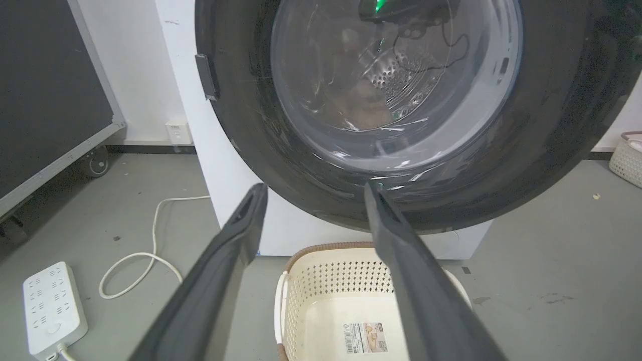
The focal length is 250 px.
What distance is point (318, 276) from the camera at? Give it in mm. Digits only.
527
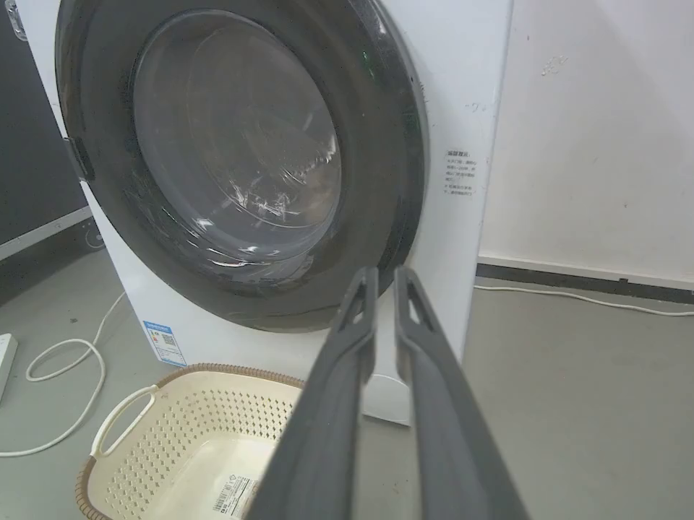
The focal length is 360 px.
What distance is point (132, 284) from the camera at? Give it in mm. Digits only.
666
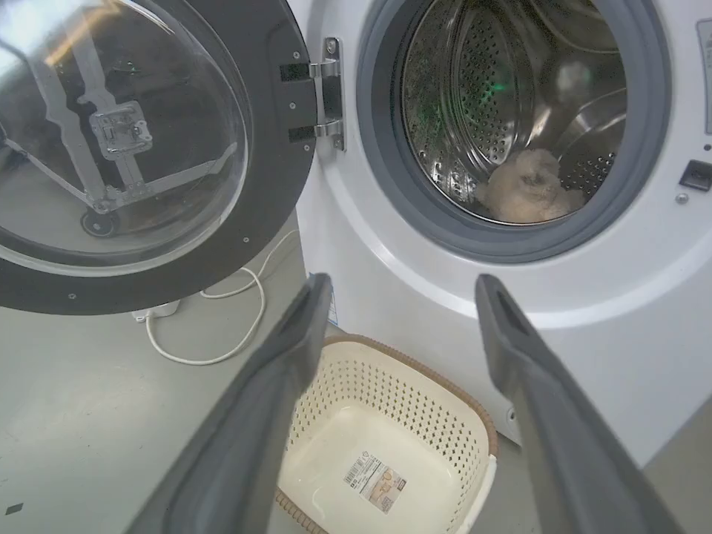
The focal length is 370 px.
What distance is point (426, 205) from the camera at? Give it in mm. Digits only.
513
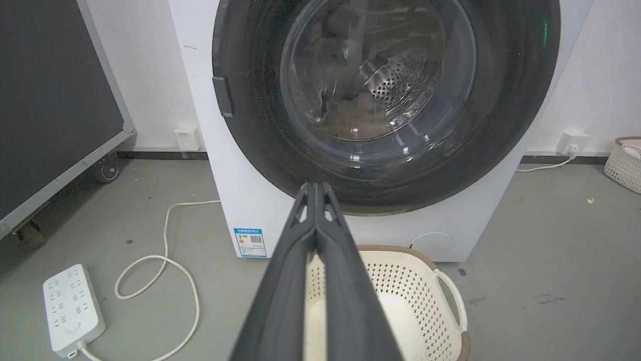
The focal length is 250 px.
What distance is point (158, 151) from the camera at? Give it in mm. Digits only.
1141
